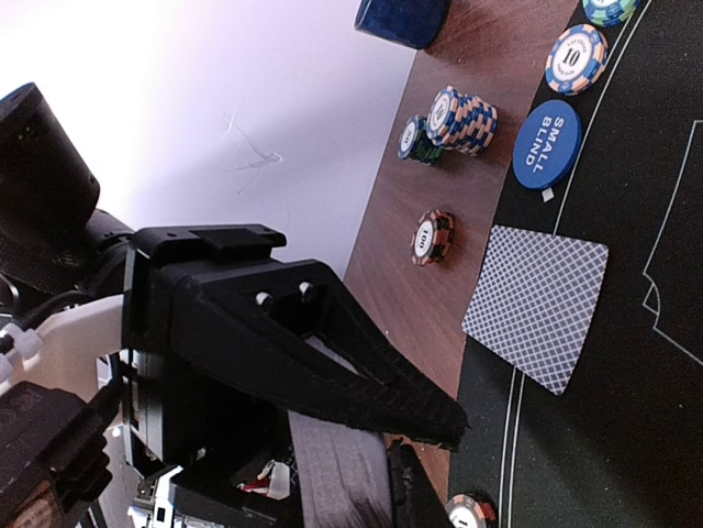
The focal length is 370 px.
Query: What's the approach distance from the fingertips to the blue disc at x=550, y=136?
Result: Around 10.8 centimeters.
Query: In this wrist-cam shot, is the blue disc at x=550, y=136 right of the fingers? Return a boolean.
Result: True
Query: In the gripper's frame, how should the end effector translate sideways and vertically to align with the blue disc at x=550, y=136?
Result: Right: 9.3 centimeters; up: 7.9 centimeters.
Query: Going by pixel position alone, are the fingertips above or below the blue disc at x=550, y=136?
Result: Below.
